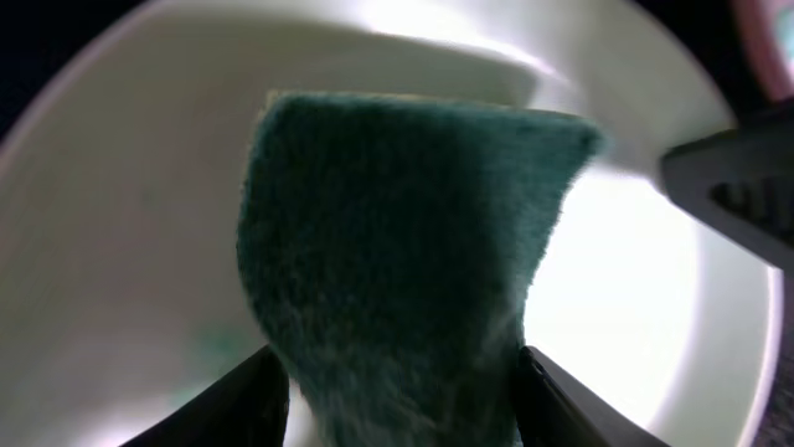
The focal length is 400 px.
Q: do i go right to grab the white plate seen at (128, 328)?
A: No.
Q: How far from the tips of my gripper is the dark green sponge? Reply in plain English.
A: From the fingertips, the distance to the dark green sponge comes to 0.047 meters.
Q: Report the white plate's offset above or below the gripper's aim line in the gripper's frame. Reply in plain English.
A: To line the gripper up with the white plate in its own frame, it must move 0.011 meters up.
